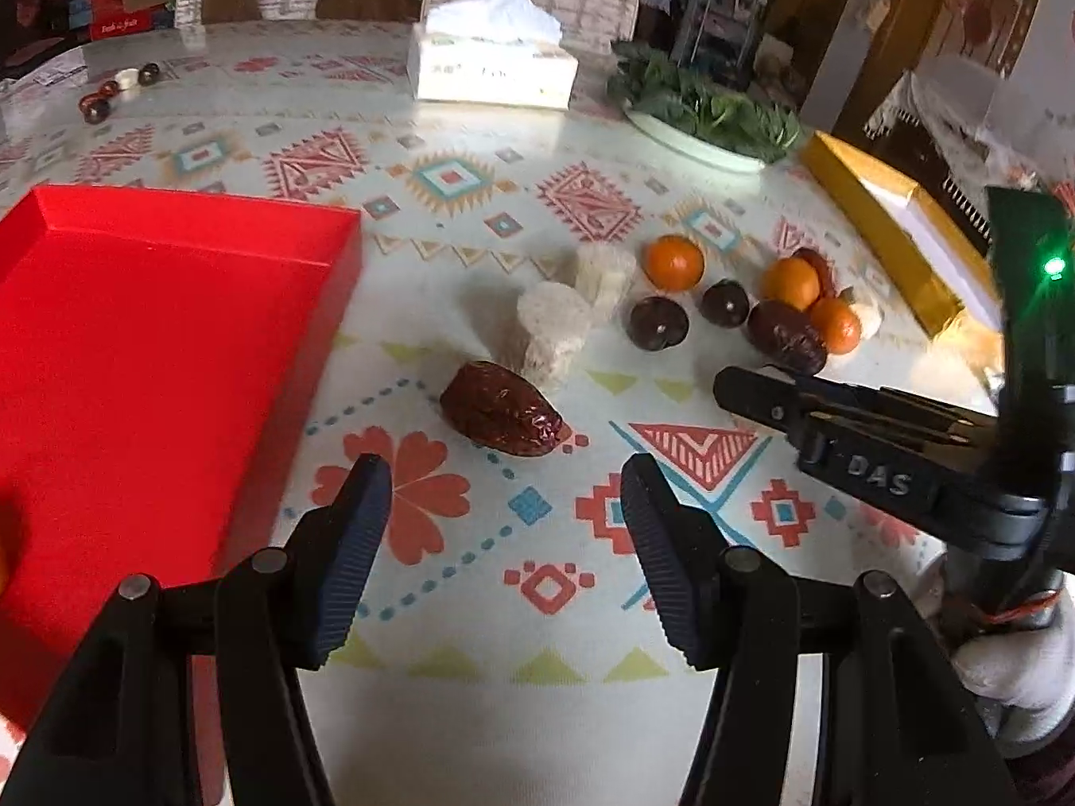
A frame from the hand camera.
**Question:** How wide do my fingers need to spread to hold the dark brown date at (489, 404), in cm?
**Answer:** about 2.7 centimeters

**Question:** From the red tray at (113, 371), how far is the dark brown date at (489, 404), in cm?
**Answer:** about 16.3 centimeters

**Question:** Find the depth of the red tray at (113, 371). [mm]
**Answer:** about 159 millimeters

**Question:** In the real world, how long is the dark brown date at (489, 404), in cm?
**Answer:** about 4.3 centimeters

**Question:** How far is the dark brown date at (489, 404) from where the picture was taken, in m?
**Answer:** about 0.165 meters

